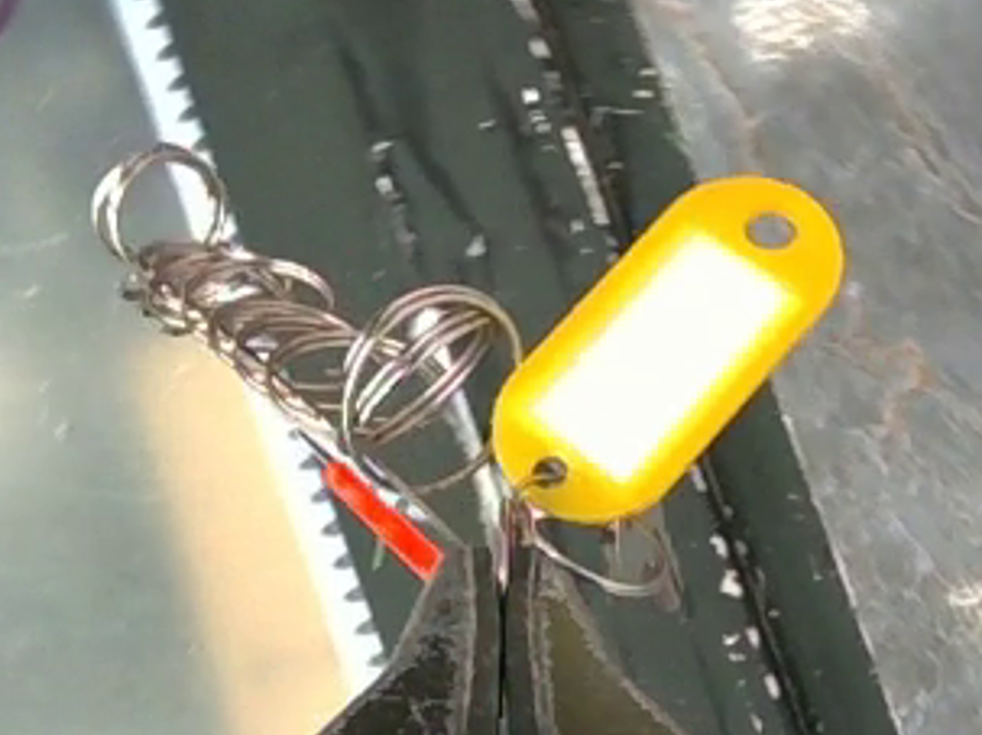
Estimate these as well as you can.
is the yellow key tag over 0.048 meters wide Answer: no
how long is the yellow key tag
I need it in m. Round it. Answer: ~0.05 meters
